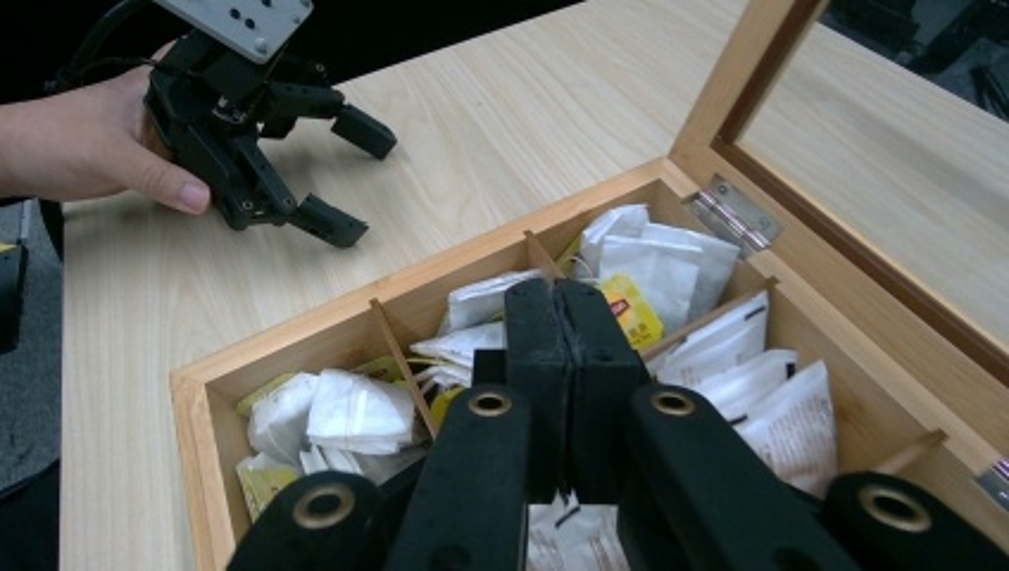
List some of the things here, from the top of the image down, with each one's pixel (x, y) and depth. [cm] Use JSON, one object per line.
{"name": "white tea bag", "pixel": [627, 222], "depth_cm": 22.2}
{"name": "white tea bag", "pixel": [717, 260], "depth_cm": 21.1}
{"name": "white tea bag", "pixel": [665, 274], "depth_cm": 21.1}
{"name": "white tea bag", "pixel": [479, 303], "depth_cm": 21.3}
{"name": "yellow tea bag", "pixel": [638, 322], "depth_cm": 20.8}
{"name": "white tea bag", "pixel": [738, 334], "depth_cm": 19.6}
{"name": "white tea bag", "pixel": [460, 346], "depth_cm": 20.8}
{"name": "yellow tea bag", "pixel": [384, 367], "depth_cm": 23.1}
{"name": "white tea bag", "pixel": [443, 374], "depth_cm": 20.7}
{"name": "white tea bag", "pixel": [734, 391], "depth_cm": 19.2}
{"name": "wooden compartment box", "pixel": [917, 396], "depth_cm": 16.9}
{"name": "white tea bag", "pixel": [358, 412], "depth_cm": 19.4}
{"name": "white tea bag", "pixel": [277, 424], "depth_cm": 20.1}
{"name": "white tea bag", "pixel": [791, 429], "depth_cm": 18.5}
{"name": "white tea bag", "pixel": [312, 460], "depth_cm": 20.3}
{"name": "white tea bag", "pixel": [341, 460], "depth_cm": 20.0}
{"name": "white tea bag", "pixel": [562, 536], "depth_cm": 15.8}

